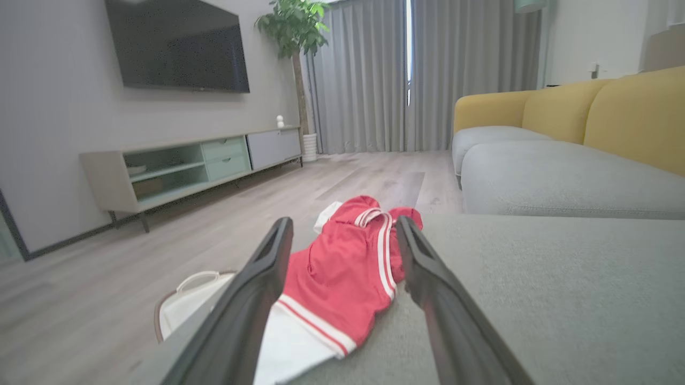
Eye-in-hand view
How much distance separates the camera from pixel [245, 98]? 2.72 meters
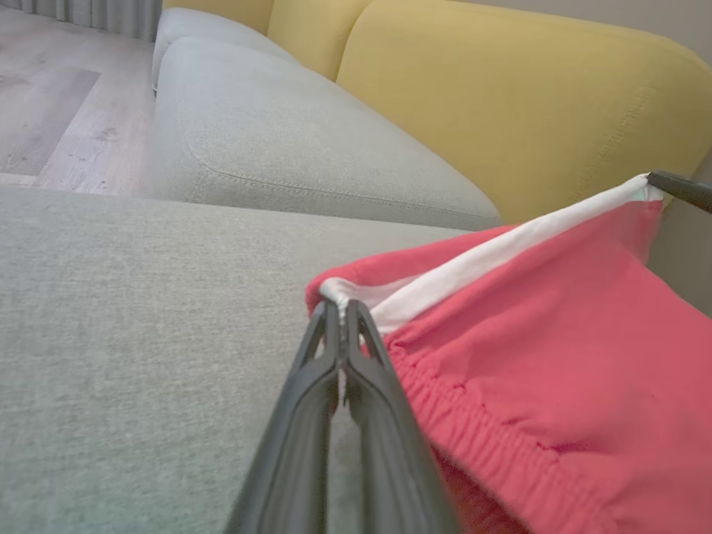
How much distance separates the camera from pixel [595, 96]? 0.61 meters
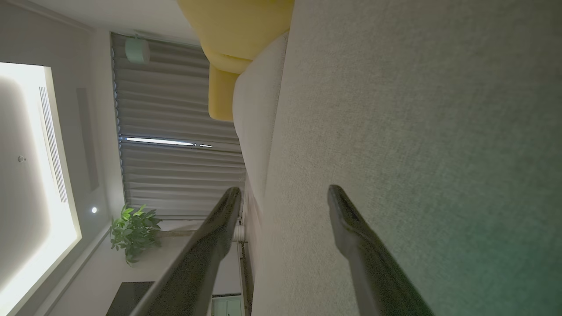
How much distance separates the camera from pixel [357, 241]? 0.07 meters
